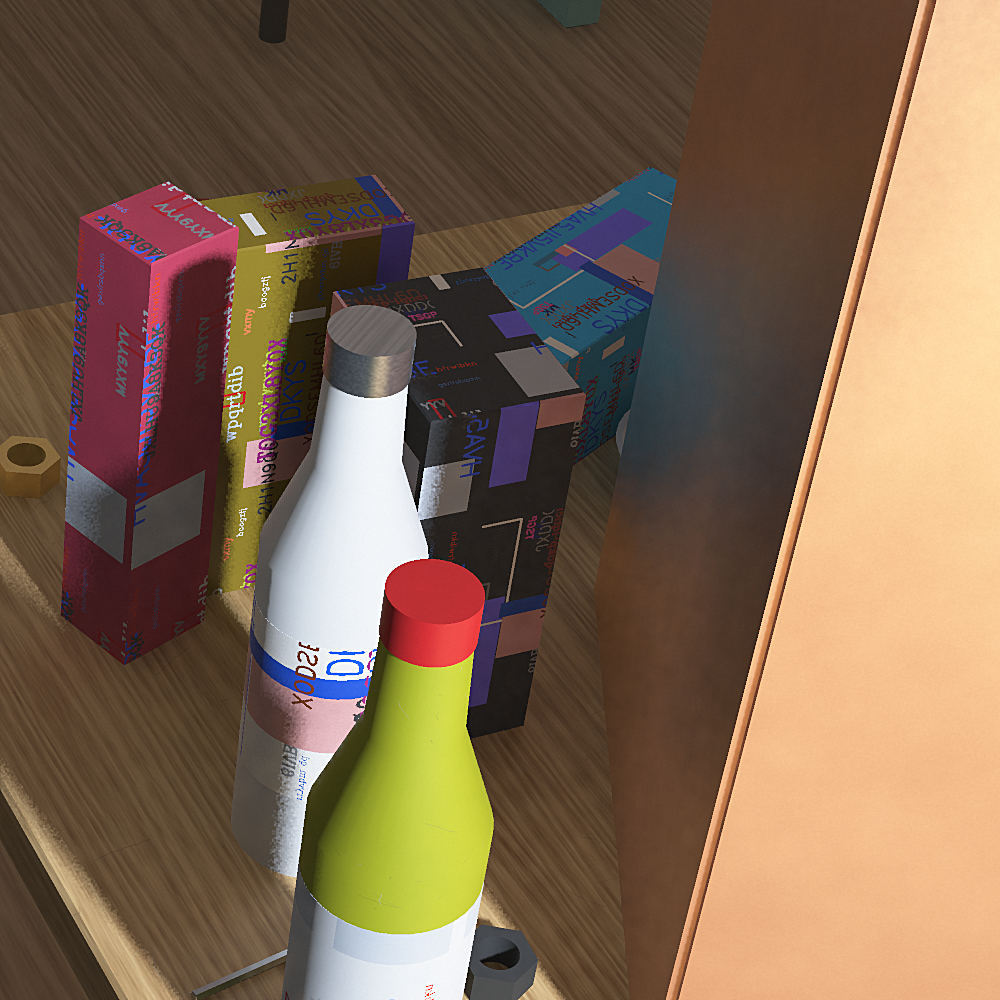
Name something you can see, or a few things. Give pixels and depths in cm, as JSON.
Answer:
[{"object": "nut", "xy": [506, 954], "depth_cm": 100.8}]

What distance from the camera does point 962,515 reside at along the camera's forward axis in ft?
2.635

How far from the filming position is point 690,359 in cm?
99.7

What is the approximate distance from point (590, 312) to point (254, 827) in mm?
320

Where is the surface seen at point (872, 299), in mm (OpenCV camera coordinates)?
(102, -55, 755)

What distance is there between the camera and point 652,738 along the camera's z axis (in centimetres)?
100.7

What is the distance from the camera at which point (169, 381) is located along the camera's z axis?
103.6 centimetres

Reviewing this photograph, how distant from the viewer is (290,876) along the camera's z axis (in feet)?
3.387

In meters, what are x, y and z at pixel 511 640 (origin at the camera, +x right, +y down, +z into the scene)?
(0.005, 0.055, 1.078)

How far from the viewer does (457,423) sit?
0.991m

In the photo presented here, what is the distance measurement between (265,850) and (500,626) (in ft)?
0.417

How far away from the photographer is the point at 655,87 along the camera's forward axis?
2.803 m

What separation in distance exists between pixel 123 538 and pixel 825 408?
0.381 m

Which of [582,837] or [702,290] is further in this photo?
[582,837]

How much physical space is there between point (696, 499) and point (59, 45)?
6.147 ft

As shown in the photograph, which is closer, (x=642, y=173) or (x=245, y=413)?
(x=245, y=413)

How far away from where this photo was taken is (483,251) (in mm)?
1391

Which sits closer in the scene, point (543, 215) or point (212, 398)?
point (212, 398)
